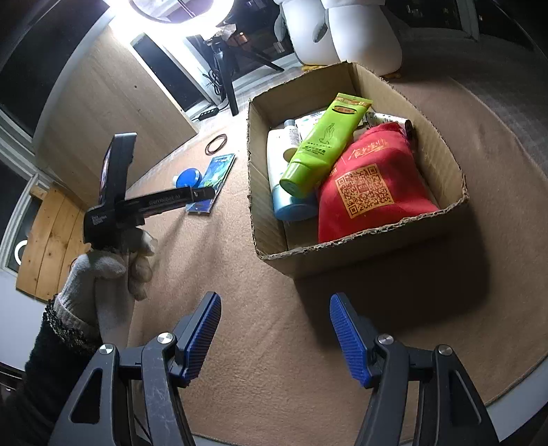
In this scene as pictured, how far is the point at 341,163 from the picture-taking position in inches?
6.72

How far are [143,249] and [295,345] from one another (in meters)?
0.199

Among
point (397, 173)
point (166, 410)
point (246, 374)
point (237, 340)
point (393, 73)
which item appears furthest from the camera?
point (393, 73)

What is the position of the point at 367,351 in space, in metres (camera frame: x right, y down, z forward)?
(0.035, 0.047, 0.064)

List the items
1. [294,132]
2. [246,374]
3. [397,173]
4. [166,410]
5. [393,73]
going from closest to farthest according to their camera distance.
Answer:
[166,410]
[397,173]
[246,374]
[294,132]
[393,73]

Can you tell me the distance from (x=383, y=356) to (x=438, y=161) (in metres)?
0.161

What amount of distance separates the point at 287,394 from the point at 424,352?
0.457 feet

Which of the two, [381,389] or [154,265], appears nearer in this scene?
[381,389]

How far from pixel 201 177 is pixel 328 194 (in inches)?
10.09

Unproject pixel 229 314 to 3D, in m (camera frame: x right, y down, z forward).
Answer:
(-0.047, 0.096, 0.211)

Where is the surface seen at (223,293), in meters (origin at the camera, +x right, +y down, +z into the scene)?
(-0.056, 0.077, 0.227)

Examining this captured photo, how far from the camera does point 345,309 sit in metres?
0.092

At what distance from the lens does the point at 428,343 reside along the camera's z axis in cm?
11.7

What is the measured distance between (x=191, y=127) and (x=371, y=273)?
1.598 feet

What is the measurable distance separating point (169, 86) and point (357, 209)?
2.037ft

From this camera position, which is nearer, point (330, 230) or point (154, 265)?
point (330, 230)

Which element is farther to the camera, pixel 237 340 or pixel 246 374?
pixel 237 340

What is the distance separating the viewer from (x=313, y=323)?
0.170m

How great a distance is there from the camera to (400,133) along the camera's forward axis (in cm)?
16.3

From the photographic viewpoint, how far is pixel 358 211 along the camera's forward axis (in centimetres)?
14.5

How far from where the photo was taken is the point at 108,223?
17.0 cm

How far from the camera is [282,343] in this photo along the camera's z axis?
0.173 m

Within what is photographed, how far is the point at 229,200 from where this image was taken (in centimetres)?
29.2
